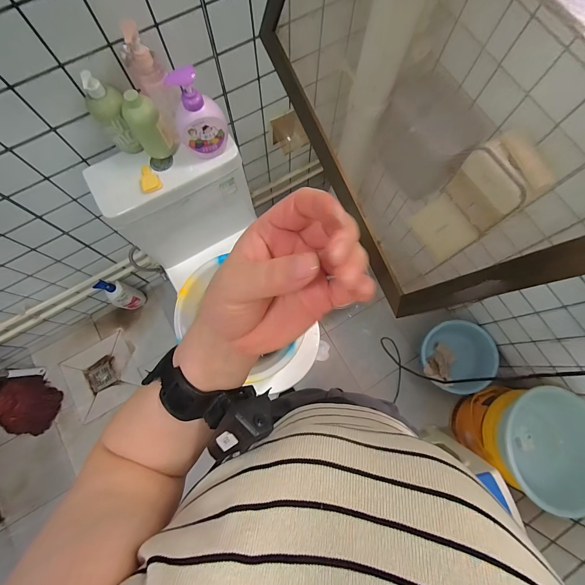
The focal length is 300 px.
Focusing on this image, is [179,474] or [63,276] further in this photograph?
[63,276]

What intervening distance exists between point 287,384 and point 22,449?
3.729 feet

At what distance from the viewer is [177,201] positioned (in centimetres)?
77.1

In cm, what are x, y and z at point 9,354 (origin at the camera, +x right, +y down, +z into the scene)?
(-118.1, 25.7, 124.6)

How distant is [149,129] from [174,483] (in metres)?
0.666

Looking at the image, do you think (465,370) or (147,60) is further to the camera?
(465,370)

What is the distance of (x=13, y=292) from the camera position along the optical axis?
0.976 metres

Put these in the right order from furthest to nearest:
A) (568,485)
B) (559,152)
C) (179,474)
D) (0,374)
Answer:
(0,374) → (568,485) → (559,152) → (179,474)

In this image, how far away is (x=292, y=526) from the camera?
0.168 metres

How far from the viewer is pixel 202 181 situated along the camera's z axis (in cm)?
73.6

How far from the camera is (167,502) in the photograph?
0.803 feet

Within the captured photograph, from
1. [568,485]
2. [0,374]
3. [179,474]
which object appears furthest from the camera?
[0,374]

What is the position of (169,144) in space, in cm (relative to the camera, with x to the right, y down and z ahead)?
(-28.5, -34.2, 69.0)

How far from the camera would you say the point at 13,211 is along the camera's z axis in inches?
29.56

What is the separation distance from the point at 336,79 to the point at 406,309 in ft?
2.943

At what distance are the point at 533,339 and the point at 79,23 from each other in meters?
1.425

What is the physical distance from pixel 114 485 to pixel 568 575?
1202 millimetres

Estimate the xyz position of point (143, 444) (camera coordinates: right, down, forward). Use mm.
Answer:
(-123, 125, 246)

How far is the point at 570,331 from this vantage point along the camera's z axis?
87.5 centimetres

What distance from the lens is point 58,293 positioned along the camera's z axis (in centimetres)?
108.7

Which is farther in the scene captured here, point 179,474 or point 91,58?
point 91,58

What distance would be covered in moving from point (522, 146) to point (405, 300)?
1.869 feet

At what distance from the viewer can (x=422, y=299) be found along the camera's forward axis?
0.366 meters
